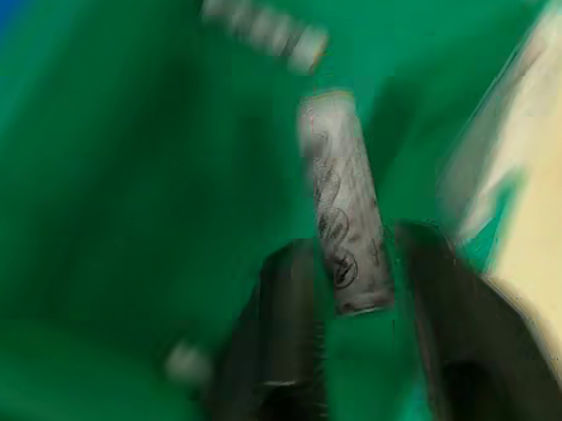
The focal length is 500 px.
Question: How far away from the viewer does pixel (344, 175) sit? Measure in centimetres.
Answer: 11.5

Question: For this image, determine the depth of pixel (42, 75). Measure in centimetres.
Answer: 10.7

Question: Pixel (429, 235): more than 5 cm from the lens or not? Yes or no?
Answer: yes

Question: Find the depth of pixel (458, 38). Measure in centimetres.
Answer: 16.0

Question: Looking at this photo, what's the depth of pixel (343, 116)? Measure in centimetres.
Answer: 12.1

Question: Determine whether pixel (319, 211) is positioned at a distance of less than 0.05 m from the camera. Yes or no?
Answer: no

